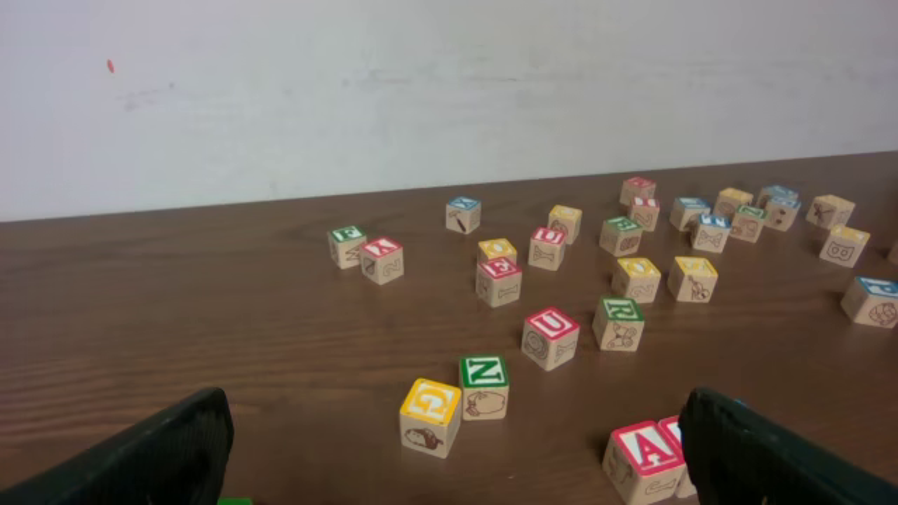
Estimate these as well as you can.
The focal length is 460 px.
The cube near <428, 411> — how wide is it in reality, in cm? No need to be exact. Spell it out.
Four centimetres
